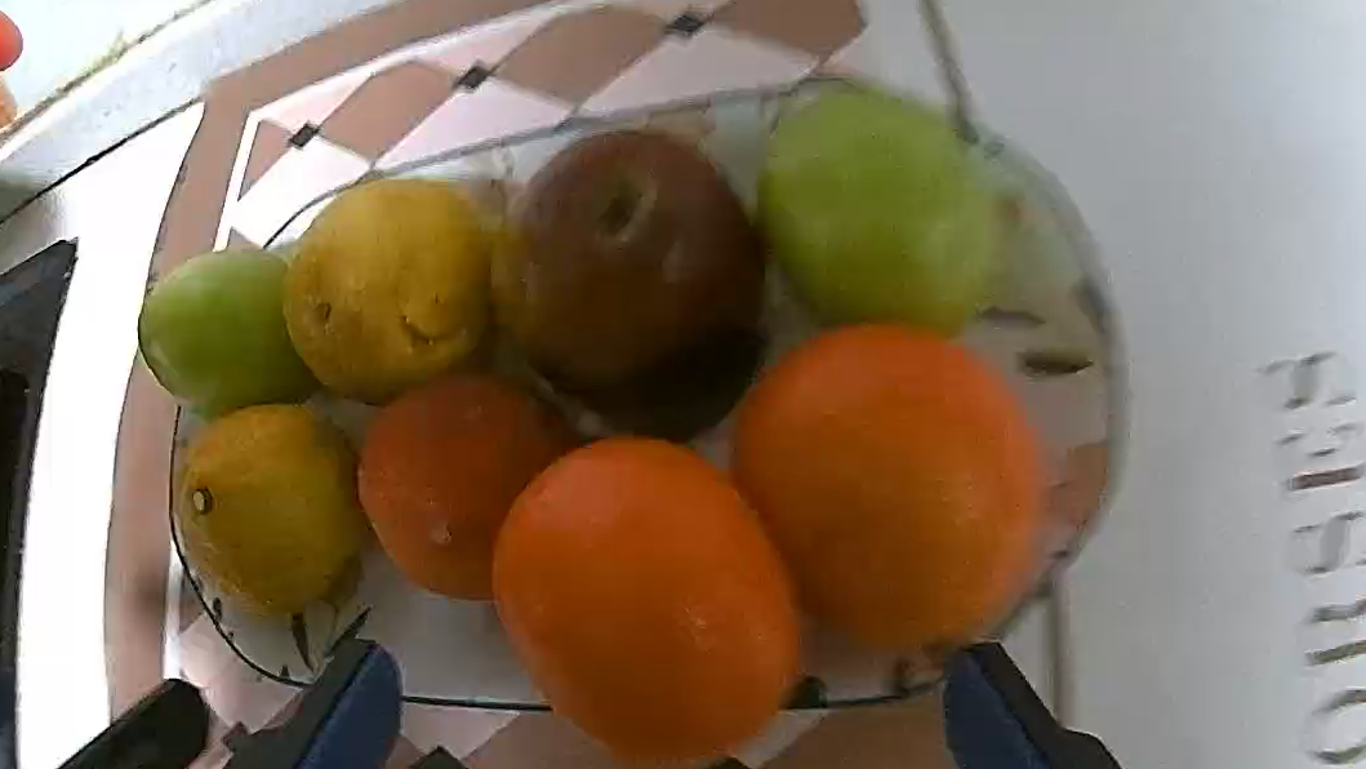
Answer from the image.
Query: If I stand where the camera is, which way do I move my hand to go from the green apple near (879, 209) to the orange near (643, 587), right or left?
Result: left
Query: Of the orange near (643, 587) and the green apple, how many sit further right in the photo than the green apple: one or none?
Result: none
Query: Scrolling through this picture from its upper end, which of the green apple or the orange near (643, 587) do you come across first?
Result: the green apple
